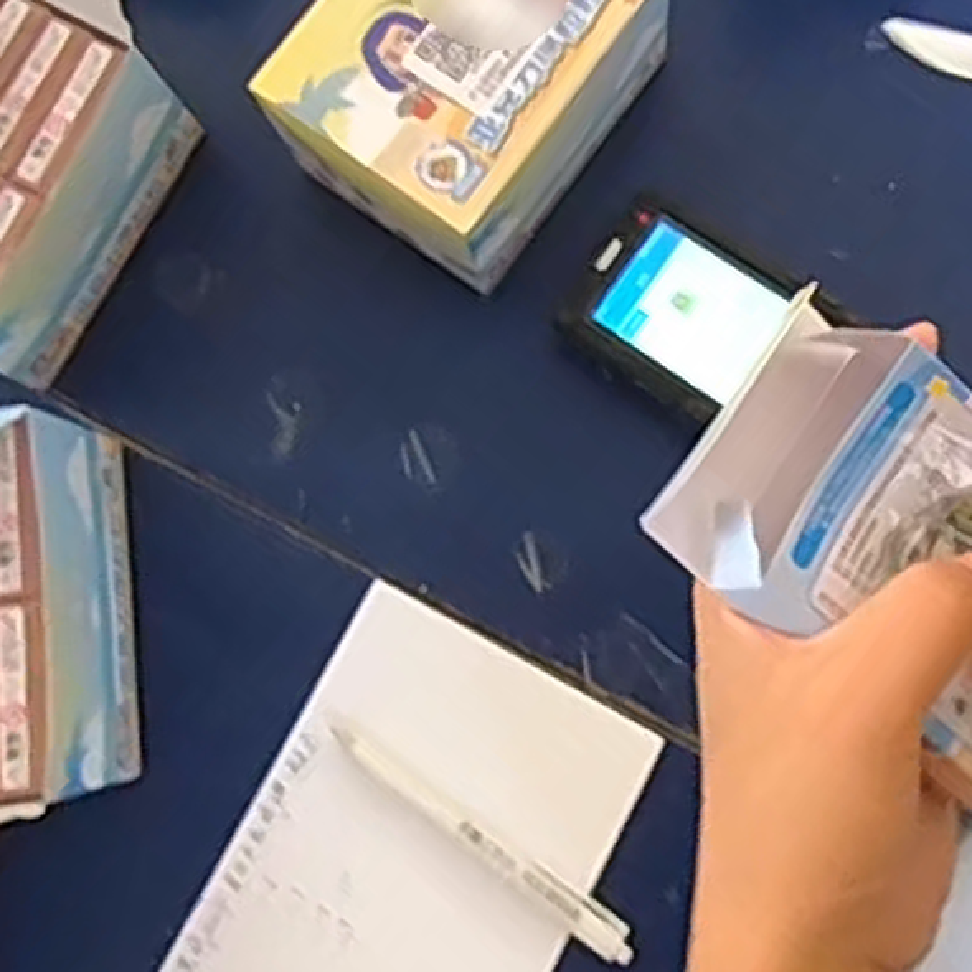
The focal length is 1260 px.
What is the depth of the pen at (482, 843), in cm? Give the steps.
Edge pixels: (331, 730), (634, 956)
Physical span across the view ≈ 14.5 cm
Span in the image = √((634 − 331)² + (956 − 730)²) = 378 px
Depth = focal length × physical span ÷ span in the image = 1260 × 14.5 ÷ 378 = 48.3 cm
